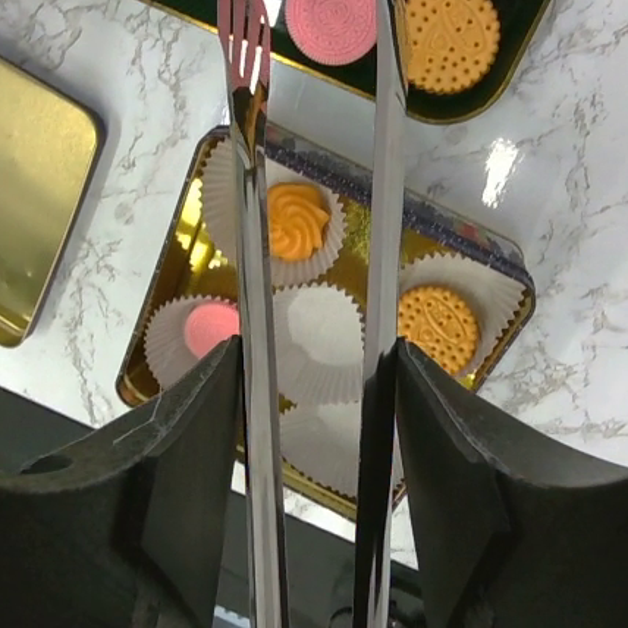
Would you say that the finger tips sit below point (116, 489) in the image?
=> no
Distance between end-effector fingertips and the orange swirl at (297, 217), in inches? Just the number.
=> 6.1
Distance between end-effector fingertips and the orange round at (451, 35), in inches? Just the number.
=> 7.0
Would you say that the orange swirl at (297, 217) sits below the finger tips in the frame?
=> no
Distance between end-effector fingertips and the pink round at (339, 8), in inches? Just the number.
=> 6.8
